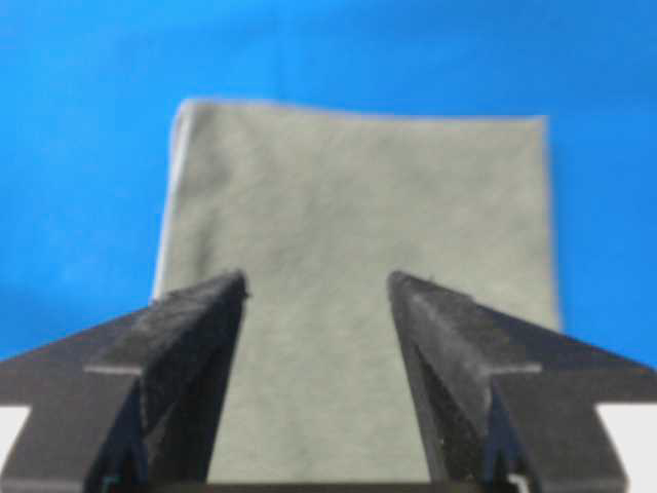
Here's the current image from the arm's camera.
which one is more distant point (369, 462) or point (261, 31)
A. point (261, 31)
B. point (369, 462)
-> A
